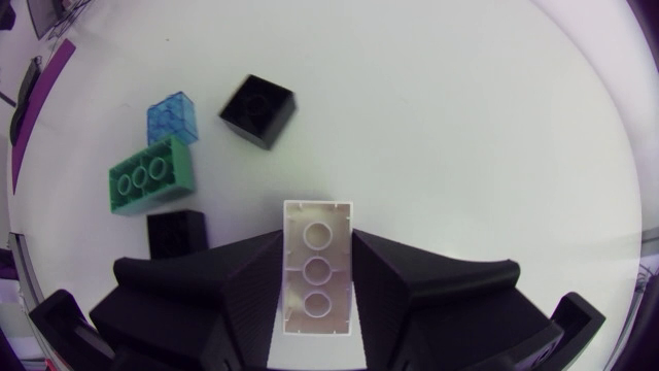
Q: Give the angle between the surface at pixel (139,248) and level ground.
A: around 0°
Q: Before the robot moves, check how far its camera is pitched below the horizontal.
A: around 78°
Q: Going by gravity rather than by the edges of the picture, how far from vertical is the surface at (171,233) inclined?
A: around 89°
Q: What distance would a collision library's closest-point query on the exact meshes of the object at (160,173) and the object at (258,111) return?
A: around 29mm
